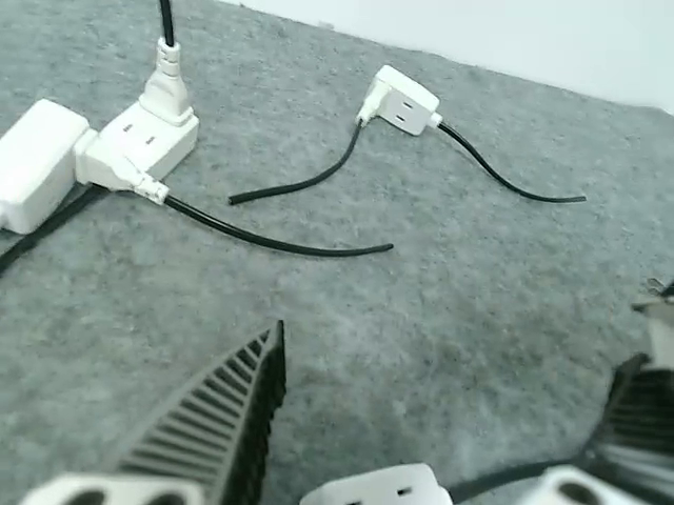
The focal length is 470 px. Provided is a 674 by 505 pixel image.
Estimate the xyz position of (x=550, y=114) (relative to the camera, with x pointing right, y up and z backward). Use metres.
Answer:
(0.221, 0.145, -0.489)

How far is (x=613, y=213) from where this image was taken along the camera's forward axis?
400 mm

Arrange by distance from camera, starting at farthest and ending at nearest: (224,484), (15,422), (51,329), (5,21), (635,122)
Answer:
(635,122)
(5,21)
(51,329)
(15,422)
(224,484)

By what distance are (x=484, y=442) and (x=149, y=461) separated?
17.2 cm

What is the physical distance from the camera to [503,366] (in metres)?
0.244

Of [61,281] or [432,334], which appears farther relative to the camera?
[432,334]

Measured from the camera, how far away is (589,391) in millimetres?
255

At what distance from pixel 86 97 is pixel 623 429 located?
0.913 feet

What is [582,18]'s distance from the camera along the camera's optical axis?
1.580 feet

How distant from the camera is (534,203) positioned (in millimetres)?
361

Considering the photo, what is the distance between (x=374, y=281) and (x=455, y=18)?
321 mm

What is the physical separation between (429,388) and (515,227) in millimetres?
161

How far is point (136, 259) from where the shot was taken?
0.671ft

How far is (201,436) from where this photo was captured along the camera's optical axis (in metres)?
0.084

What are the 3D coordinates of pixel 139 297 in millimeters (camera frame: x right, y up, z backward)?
(-80, -17, -194)

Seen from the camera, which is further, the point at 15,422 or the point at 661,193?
the point at 661,193

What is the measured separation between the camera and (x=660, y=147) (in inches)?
21.58

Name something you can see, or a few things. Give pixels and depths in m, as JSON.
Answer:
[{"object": "white socket block", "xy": [374, 486], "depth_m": 0.168}]
